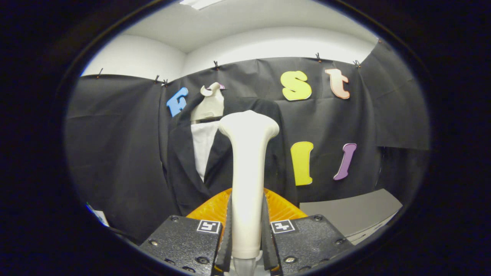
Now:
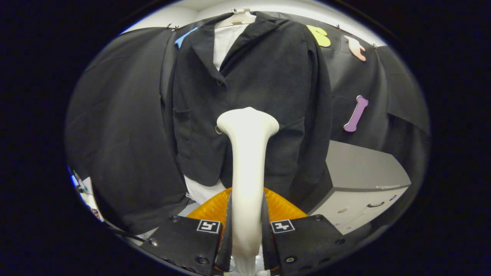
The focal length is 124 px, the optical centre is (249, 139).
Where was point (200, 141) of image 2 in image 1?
hidden
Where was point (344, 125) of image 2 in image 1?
[334, 176]
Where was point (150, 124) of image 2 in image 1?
[155, 187]
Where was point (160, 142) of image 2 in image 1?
[165, 202]
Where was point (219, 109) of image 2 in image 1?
hidden
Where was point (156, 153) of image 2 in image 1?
[163, 211]
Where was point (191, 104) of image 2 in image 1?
[189, 200]
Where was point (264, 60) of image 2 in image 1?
hidden
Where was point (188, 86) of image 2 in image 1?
[183, 186]
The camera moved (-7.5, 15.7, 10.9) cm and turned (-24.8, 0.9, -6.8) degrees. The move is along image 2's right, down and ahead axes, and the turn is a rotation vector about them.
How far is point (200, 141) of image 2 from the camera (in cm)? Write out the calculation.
Same point in image 1: hidden, so can't triangulate
Estimated depth ≈ 30.3 cm
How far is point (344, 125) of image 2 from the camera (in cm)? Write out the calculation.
Same point in image 1: (334, 176)
Lens distortion: too large to triangulate
Estimated depth ≈ 60.7 cm
